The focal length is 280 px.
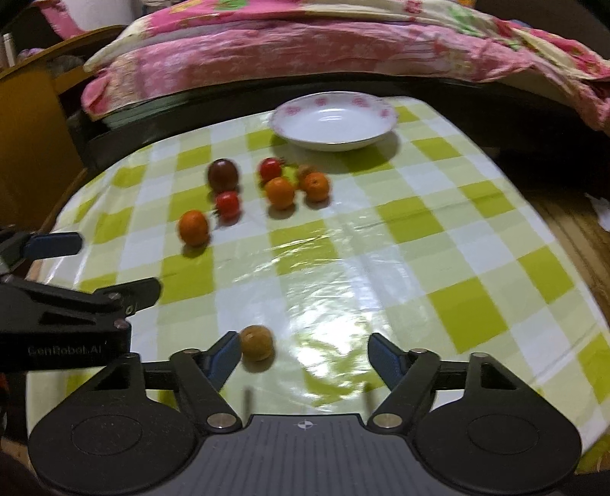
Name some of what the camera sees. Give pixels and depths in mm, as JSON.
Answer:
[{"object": "lone brown fruit", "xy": [257, 342], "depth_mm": 187}]

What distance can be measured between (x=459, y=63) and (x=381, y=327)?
55.1cm

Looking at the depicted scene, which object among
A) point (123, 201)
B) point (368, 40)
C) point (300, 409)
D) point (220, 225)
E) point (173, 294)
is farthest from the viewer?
point (368, 40)

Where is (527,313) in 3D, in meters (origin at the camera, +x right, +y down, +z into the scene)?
(0.193, 0.039, 0.191)

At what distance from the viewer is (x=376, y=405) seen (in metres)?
0.171

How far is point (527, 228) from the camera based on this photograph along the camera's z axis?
0.800ft

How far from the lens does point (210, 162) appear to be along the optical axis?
0.372m

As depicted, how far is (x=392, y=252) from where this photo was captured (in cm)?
24.8

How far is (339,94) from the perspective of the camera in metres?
0.410

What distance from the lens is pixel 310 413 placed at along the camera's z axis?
172mm

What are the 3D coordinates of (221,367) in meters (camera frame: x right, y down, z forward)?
(-0.033, 0.038, 0.102)

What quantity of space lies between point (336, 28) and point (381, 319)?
48.2 centimetres

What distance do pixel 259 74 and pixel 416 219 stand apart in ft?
1.207

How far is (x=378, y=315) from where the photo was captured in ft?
0.699

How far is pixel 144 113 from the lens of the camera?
0.414 m

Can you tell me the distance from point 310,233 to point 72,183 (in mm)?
981

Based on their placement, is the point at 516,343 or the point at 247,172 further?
the point at 247,172

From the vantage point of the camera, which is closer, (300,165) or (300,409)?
(300,409)
